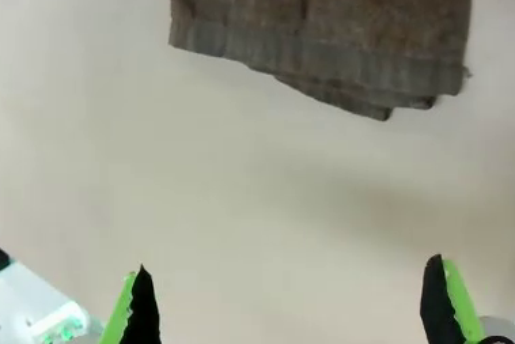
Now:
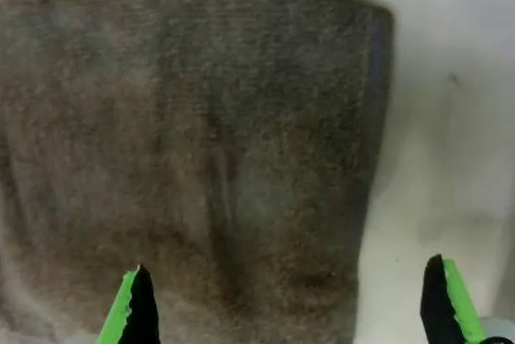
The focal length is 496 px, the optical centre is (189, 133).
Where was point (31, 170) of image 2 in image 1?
out of view
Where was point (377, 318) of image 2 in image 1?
[486, 12]
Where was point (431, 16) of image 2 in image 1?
out of view
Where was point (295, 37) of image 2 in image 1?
out of view
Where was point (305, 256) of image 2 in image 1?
out of view
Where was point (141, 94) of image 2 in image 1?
out of view
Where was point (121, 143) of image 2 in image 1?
out of view
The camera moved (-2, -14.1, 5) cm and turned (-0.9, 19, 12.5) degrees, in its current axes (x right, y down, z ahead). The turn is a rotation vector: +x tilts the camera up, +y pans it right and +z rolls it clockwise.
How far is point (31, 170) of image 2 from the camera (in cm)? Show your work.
In image 1: out of view, so can't triangulate
Depth ≈ 17.1 cm
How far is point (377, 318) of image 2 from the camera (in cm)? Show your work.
In image 1: (486, 12)
Lens distortion: too large to triangulate
Depth ≈ 16.2 cm
